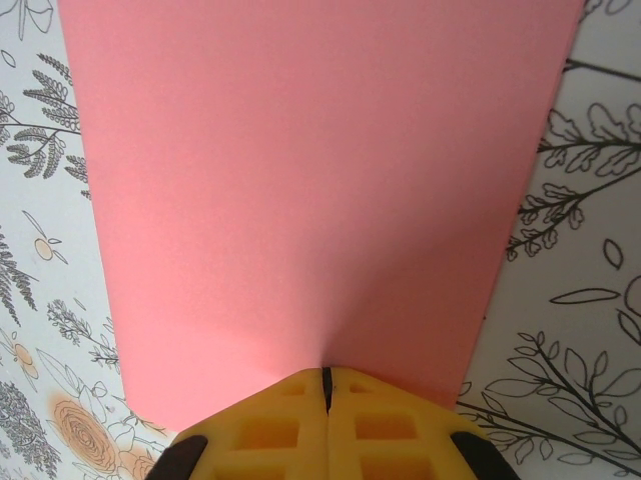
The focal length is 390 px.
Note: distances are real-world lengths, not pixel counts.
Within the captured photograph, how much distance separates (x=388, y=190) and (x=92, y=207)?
8.6 cm

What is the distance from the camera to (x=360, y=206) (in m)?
0.07

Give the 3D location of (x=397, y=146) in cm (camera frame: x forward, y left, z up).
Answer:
(6.7, -1.3, 1.6)

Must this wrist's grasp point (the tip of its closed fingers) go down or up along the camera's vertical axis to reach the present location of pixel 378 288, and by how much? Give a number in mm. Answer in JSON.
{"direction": "up", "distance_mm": 26}

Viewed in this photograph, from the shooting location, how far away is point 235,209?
0.283 feet

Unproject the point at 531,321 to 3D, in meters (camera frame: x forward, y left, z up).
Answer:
(0.068, -0.037, -0.014)

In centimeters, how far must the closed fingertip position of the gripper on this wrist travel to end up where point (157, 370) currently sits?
6.0

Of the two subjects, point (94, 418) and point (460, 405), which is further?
point (94, 418)

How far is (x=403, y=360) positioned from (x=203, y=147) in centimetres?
6.2

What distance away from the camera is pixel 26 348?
6.33 inches

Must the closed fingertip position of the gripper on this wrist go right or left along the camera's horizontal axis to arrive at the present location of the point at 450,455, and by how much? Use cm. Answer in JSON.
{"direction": "right", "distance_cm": 1.8}

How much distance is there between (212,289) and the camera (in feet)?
0.32

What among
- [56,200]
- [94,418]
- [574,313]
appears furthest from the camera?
[94,418]

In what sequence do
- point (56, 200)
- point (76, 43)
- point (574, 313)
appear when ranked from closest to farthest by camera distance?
point (574, 313) < point (76, 43) < point (56, 200)

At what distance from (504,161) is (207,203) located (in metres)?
0.06

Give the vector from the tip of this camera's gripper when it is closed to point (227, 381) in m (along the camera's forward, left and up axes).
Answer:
(0.015, 0.028, -0.004)

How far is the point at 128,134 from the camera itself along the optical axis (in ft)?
0.30

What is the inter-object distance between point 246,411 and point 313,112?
56mm

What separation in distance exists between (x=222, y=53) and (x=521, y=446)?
9.8cm

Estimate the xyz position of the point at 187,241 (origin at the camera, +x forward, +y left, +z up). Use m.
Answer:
(0.096, 0.033, 0.000)

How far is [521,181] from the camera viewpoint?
61 mm

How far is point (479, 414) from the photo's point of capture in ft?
0.26

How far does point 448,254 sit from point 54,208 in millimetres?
115

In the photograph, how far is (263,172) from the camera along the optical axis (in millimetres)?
80

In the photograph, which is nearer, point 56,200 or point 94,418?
point 56,200

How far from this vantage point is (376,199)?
72mm
